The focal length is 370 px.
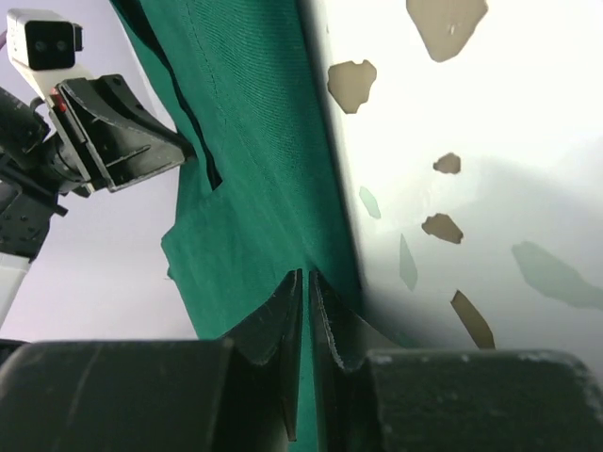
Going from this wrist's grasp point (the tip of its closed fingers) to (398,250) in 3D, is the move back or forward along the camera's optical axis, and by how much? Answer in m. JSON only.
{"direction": "back", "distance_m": 0.059}

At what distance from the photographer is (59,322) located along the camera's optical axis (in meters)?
0.789

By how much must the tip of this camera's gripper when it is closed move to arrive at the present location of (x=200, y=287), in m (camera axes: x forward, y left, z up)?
(0.116, 0.077, -0.022)

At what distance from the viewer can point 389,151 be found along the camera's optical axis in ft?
0.250

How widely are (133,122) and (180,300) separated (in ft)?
2.272

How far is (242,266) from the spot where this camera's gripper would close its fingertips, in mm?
79

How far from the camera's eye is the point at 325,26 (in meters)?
0.079

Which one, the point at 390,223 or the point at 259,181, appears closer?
the point at 390,223

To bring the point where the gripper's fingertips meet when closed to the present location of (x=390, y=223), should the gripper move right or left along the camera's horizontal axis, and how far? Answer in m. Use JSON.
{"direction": "right", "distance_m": 0.021}

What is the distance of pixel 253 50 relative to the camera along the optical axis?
0.315 feet

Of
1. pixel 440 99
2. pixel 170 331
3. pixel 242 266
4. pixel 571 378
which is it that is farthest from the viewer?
pixel 170 331

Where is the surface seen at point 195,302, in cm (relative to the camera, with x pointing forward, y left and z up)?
(27.7, 8.5, -5.3)

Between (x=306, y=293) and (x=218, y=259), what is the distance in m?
0.114

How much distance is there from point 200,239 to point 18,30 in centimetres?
23.6

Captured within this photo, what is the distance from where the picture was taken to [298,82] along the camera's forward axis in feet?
0.310

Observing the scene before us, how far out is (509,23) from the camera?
44 mm

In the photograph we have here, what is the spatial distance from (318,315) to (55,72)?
1.185 ft

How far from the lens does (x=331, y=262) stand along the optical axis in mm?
122

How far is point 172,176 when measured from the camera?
74.5cm

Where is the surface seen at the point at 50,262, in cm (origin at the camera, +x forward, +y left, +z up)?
(71.6, 50.5, -5.9)

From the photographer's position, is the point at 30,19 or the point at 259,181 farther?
the point at 30,19

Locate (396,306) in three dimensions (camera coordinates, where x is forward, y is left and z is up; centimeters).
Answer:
(10.4, -2.5, -2.1)

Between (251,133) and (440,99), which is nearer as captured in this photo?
(440,99)

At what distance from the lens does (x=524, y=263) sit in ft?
0.187

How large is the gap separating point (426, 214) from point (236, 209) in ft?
0.512

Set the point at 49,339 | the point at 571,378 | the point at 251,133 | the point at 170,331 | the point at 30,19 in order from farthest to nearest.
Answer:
the point at 170,331 → the point at 49,339 → the point at 30,19 → the point at 251,133 → the point at 571,378
